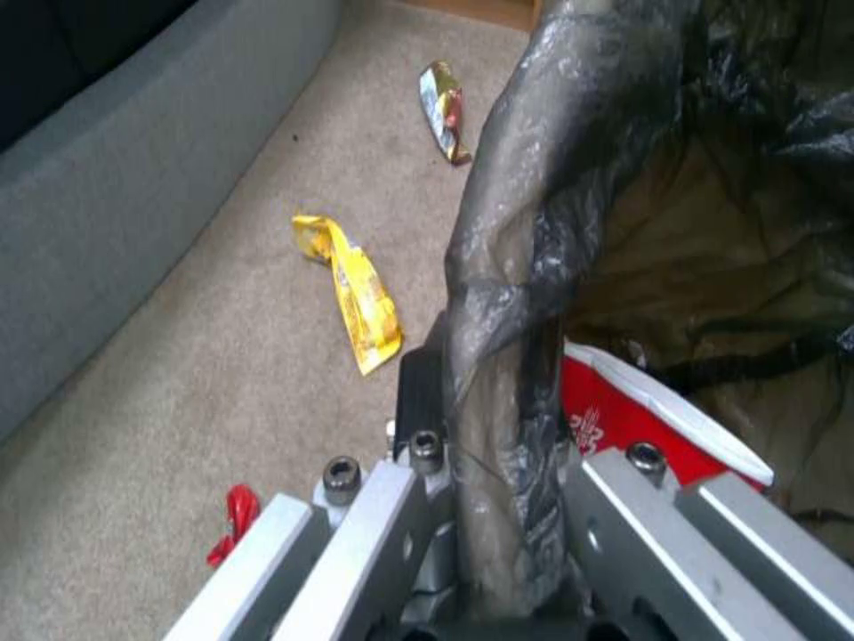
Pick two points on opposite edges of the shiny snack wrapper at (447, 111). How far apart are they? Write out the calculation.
True size ≈ 5.7 cm
Edges: (427, 115), (461, 110)
Size in pixels = √((461 - 427)² + (115 - 110)²) = 34 px
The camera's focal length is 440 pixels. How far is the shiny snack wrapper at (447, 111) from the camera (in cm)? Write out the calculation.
Depth = focal length · true size / size in pixels = 440 · 5.7 / 34 = 73.8 cm
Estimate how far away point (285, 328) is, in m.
0.539
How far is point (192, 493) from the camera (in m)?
0.436
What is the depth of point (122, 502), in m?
0.422
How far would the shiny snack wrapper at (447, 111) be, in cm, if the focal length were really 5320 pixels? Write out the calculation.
Depth = focal length · true size / size in pixels = 5320 · 5.7 / 34 = 891.9 cm
